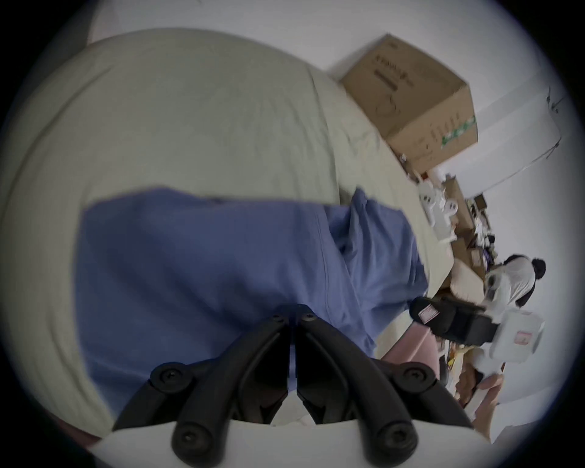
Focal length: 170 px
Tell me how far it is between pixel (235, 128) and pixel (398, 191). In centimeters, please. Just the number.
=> 42.1
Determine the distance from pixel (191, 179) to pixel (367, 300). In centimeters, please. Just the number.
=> 20.8
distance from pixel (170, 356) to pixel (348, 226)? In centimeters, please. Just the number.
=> 19.3
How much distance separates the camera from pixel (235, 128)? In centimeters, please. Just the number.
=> 17.5
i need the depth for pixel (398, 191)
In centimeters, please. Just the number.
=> 40.2
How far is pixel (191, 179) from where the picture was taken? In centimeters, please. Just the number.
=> 12.8
